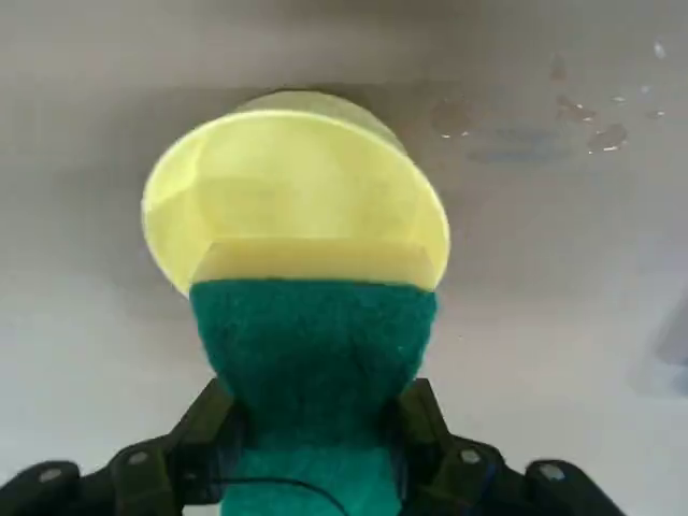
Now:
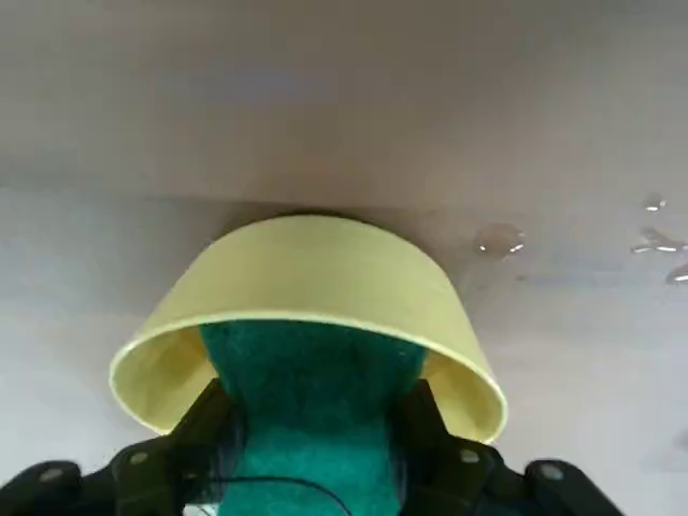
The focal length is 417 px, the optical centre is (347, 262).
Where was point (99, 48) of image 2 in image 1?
out of view
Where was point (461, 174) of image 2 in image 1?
[407, 53]
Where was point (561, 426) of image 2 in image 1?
[540, 337]
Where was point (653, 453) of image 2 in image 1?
[632, 370]
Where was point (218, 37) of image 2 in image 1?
out of view
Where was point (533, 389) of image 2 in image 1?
[506, 288]
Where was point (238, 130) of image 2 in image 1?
[245, 24]
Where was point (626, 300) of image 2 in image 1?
[560, 174]
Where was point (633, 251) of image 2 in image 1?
[553, 120]
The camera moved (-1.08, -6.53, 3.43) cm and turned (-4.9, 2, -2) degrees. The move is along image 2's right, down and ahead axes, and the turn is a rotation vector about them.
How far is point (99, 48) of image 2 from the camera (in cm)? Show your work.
In image 1: out of view, so can't triangulate
Depth: about 9.0 cm
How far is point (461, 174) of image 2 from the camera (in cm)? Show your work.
In image 1: (407, 53)
Lens distortion: small
Without the rotation = (407, 53) rotated by (4.9, -2, 2) degrees = (403, 10)
Parallax in y = 10 - 174 = -164 px
Pixels from centre = 10 - 262 = -252 px
Depth = (focal length * move down - pixels from centre * move ahead) / parallax = (417 * (-6.53) - (-252) * 3.43) / (-164) = (-2723.01 - (-864.36)) / (-164) = -1858.65 / (-164) = 11.3 cm
